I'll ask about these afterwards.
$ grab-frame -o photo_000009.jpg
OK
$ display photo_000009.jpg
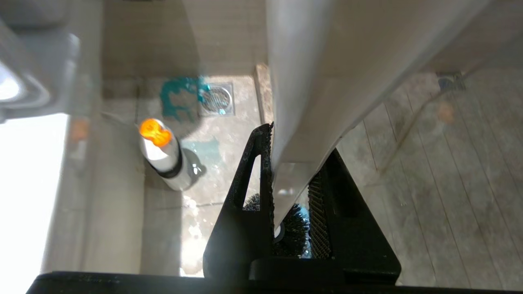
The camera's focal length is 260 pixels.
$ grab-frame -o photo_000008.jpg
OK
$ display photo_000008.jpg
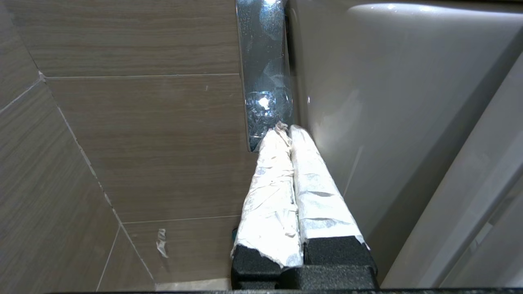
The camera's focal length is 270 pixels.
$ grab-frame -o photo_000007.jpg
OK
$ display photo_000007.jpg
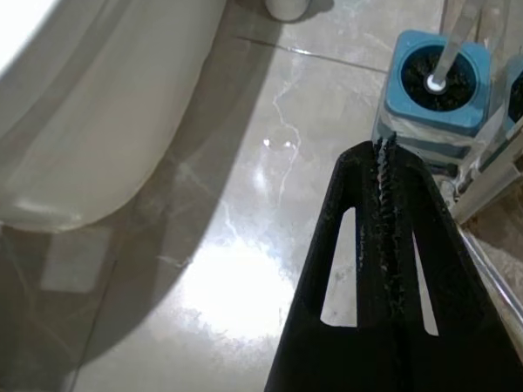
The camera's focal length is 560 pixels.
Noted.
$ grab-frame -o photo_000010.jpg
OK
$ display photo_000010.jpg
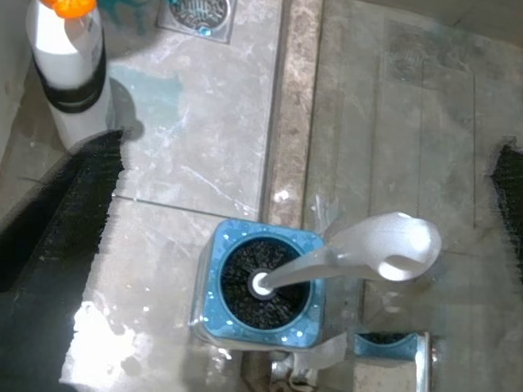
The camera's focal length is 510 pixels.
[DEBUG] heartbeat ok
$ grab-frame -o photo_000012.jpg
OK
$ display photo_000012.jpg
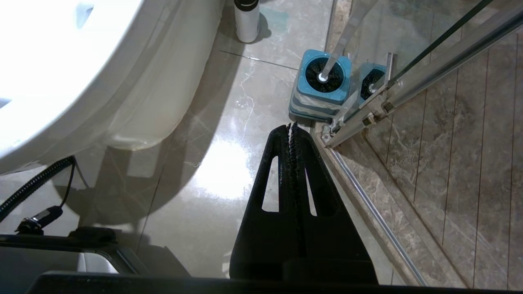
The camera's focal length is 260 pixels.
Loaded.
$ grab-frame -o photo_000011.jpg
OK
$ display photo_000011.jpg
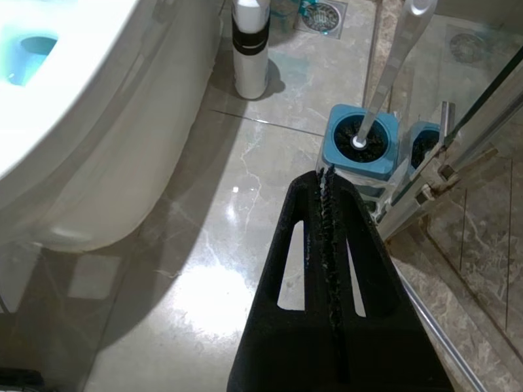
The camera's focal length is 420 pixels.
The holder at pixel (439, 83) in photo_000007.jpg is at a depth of 55.8 centimetres.
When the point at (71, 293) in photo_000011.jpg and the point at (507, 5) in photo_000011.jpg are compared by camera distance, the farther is the point at (507, 5) in photo_000011.jpg.
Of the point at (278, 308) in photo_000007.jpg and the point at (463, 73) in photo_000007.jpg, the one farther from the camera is the point at (278, 308) in photo_000007.jpg.
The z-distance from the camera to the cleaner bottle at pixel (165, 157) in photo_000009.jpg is 43.7 centimetres.
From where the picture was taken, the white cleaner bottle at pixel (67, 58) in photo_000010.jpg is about 40.2 centimetres away.
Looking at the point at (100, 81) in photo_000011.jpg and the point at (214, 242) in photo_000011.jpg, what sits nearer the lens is the point at (100, 81) in photo_000011.jpg.
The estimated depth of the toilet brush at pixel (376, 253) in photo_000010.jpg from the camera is 19.0 centimetres.
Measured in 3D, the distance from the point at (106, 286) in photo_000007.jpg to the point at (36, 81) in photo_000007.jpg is 38.6 centimetres.
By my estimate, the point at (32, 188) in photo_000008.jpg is 31.6 centimetres from the camera.
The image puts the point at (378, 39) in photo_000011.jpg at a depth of 83.7 centimetres.
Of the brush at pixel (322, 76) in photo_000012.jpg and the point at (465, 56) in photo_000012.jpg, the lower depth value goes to the point at (465, 56) in photo_000012.jpg.
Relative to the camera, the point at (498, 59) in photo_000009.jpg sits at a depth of 85.8 centimetres.
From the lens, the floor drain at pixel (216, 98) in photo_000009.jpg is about 74.0 centimetres away.
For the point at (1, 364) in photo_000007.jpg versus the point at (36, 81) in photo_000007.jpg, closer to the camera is the point at (36, 81) in photo_000007.jpg.
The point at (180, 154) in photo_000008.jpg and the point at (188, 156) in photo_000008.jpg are 1.3 centimetres apart.
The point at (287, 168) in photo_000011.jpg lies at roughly 76.9 centimetres from the camera.
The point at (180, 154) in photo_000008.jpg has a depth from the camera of 44.1 centimetres.
